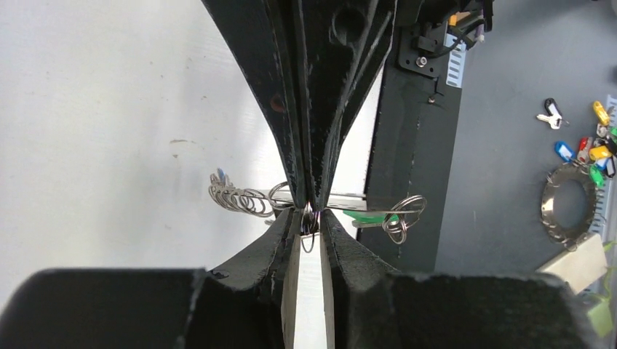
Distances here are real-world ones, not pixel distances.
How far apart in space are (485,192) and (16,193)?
58.4 centimetres

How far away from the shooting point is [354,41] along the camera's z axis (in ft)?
0.265

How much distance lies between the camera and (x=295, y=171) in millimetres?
121

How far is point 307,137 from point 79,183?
12.32 inches

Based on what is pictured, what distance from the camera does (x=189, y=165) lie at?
13.72 inches

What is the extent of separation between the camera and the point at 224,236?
14.31 inches

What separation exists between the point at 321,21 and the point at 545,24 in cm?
62.1

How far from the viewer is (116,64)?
1.057 feet

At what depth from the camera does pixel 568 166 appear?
541 millimetres

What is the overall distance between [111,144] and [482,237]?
0.515 m

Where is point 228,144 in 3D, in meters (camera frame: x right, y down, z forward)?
(-0.095, -0.038, 0.361)

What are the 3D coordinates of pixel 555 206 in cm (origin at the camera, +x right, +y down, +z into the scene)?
(41.7, 5.0, 53.5)

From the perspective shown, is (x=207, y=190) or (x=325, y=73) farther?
(x=207, y=190)

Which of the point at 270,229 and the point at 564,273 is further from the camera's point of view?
the point at 564,273

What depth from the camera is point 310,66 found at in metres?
0.087

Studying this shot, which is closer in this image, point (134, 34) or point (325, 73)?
point (325, 73)

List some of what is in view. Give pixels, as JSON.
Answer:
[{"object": "green key", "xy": [369, 215]}, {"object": "small ring", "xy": [310, 234]}]

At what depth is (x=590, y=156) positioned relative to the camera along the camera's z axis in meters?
0.556
